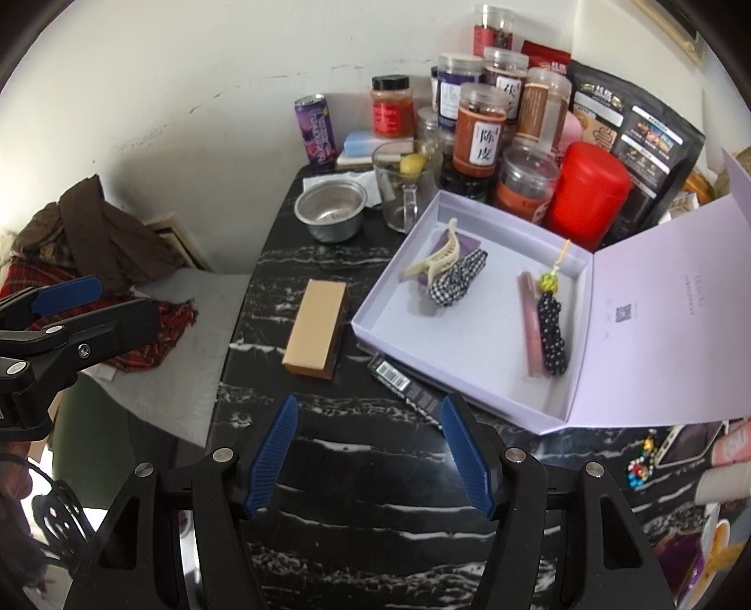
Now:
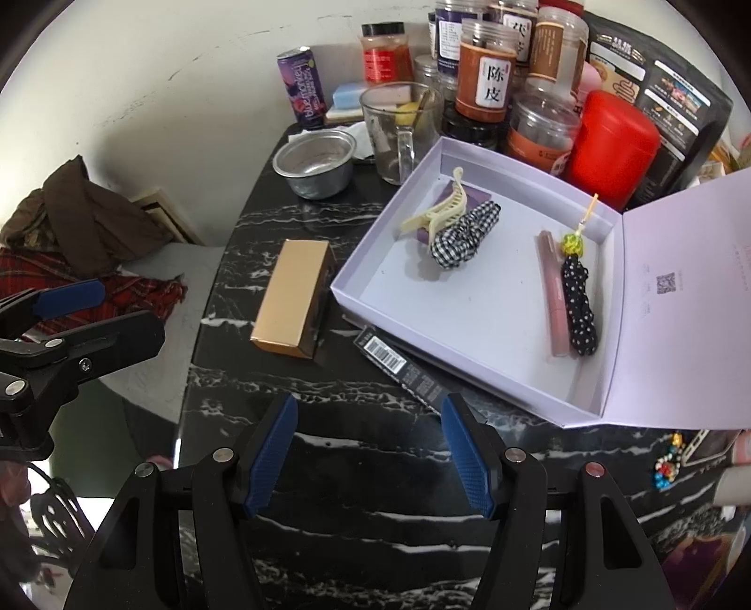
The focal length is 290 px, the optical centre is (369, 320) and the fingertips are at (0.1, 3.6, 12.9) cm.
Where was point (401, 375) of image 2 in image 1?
[406, 391]
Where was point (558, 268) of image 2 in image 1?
[535, 303]
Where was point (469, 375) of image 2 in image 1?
[459, 391]
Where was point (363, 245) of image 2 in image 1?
[376, 288]
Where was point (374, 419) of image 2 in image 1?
[382, 428]
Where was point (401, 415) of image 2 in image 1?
[404, 424]
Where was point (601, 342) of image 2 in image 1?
[570, 363]
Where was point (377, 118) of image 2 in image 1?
[385, 173]
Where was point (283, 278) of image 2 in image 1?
[308, 312]
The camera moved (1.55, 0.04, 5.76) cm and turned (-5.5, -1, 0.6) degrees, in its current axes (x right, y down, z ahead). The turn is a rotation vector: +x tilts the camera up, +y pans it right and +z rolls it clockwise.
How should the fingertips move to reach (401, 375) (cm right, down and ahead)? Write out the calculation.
Match in image 1: (406, 391)
Lens distortion: too large to triangulate
Depth ≈ 20.7 cm
Right of the camera = (x − centre x) × depth ÷ focal length = (401 − 369) × 20.7 ÷ 290 = 2.3 cm
Down from the camera = (y − centre y) × depth ÷ focal length = (375 − 320) × 20.7 ÷ 290 = 3.9 cm
Offset = (right, down, depth) − fingertips = (2.3, 3.9, 20.7) − (0.1, 3.6, 12.9) = (2.2, 0.3, 7.8) cm
If I closed now, would that point be between the fingertips? no
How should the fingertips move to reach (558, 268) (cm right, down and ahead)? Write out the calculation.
Match in image 1: (535, 303)
Lens distortion: too large to triangulate
Depth ≈ 23.4 cm
Right of the camera ≈ 18.2 cm
Down from the camera ≈ -5.0 cm
Offset = (right, down, depth) − fingertips = (18.2, -5.0, 23.4) − (0.1, 3.6, 12.9) = (18.1, -8.6, 10.5) cm
If I closed now, would that point be between the fingertips? no
